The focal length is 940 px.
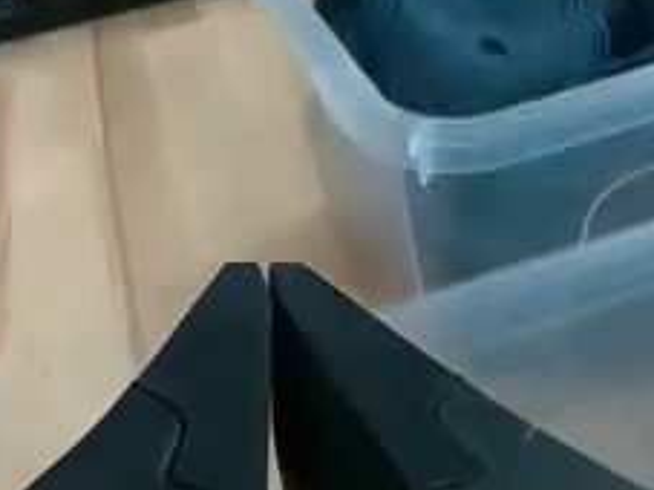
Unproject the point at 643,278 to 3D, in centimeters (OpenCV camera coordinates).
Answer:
(6.2, 0.6, 19.9)

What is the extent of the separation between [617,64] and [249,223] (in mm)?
182

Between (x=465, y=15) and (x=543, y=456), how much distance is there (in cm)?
27.9

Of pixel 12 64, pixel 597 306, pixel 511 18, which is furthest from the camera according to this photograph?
pixel 12 64

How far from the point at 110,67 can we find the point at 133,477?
1.733 feet

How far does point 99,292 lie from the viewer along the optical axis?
418 millimetres

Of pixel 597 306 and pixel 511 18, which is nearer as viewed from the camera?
pixel 597 306

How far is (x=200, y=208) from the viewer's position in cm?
45.3

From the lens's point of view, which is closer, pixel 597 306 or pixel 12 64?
pixel 597 306

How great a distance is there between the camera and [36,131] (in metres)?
0.518

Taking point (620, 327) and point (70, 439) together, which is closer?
point (620, 327)

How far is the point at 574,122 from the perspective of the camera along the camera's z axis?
0.774 ft

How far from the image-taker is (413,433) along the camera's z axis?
0.070m

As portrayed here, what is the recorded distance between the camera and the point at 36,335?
402 millimetres

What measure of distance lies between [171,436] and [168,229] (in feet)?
1.263

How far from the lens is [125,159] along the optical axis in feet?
1.607

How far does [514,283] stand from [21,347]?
0.870ft

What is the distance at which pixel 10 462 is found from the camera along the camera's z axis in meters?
0.356

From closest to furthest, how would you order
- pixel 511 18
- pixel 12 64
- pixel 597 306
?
1. pixel 597 306
2. pixel 511 18
3. pixel 12 64

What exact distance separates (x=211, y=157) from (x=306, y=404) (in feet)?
1.337

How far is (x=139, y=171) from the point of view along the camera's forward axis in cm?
48.0

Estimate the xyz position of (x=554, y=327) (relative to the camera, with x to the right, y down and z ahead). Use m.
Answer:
(0.044, 0.016, 0.197)

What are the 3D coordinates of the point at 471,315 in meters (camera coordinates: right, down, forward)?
(0.028, 0.014, 0.195)
